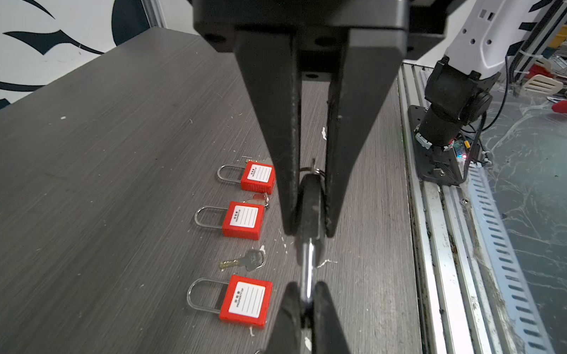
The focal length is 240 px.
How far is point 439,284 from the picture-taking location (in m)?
0.28

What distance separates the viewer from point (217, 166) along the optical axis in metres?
0.39

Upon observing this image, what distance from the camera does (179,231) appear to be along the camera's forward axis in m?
0.32

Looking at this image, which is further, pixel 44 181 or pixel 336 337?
pixel 44 181

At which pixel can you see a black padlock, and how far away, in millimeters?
[309, 202], 96 millimeters

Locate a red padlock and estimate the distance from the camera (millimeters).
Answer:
(230, 318), 244 millimeters

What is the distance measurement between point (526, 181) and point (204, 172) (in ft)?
1.78

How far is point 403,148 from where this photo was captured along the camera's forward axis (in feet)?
1.40

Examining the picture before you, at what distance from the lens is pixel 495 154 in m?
0.41

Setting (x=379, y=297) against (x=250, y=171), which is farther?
(x=250, y=171)

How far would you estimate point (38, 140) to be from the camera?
1.356 feet

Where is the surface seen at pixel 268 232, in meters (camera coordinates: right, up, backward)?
(-0.018, -0.067, -0.319)

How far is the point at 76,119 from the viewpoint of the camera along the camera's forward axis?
0.45 meters

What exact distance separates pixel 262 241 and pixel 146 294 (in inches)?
5.19

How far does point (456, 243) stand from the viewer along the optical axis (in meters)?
0.31

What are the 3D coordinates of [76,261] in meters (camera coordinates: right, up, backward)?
(-0.232, -0.088, -0.297)

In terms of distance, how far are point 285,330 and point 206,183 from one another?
0.32 meters

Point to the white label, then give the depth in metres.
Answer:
(246, 301), 0.252 metres

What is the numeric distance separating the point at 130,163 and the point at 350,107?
1.313 feet

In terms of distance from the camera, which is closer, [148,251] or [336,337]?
[336,337]
